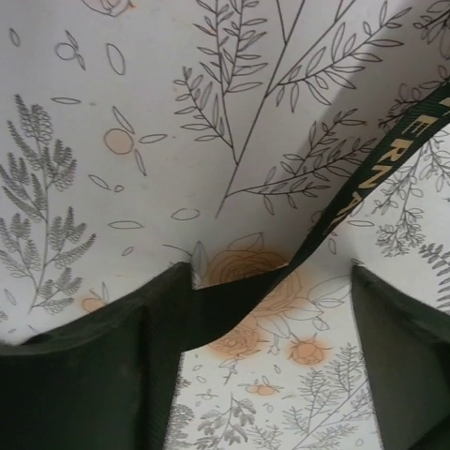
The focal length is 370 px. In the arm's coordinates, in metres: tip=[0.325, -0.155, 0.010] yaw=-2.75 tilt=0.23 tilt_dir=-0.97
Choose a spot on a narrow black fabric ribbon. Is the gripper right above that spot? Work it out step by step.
Narrow black fabric ribbon: at (228, 302)
Where the gripper would land: (270, 268)
Gap right in the image ≈ -0.019 m
Gap up in the image ≈ -0.017 m
Image right, in the arm's axes = (cos(yaw), sin(yaw)) = (cos(-2.75), sin(-2.75)) = (-0.924, -0.382)
Image up, in the arm's axes = (-sin(yaw), cos(yaw)) = (0.382, -0.924)
Move = gap right · image right + gap up · image up = -0.019 · (-0.924, -0.382) + (-0.017) · (0.382, -0.924) = (0.011, 0.023) m
Target = tip + move = (0.325, -0.155) + (0.011, 0.023) = (0.336, -0.132) m
Distance to move = √(0.011² + 0.023²) = 0.025 m
Lined up (within 0.02 m)? 0.025 ≥ 0.02, so no
